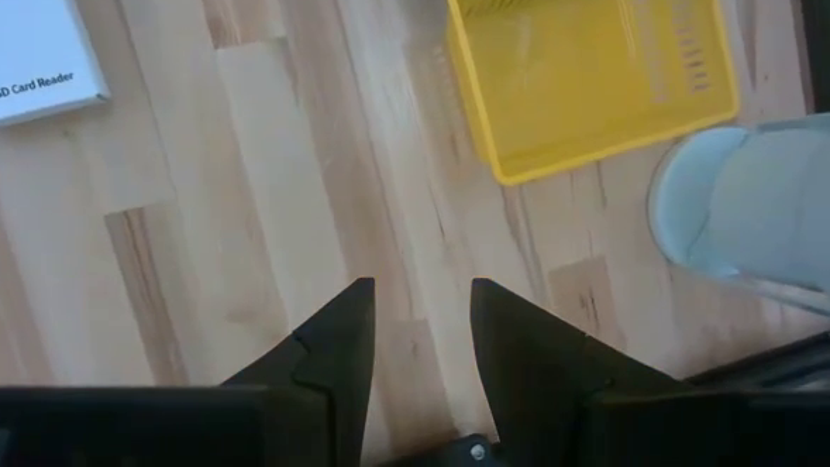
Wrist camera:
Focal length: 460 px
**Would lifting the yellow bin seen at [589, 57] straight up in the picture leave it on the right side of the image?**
yes

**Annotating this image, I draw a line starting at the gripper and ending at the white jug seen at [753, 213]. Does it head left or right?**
right

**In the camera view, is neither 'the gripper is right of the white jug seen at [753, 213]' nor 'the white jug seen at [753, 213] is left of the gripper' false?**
no

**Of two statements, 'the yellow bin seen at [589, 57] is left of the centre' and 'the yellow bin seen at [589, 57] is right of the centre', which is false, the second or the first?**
the first

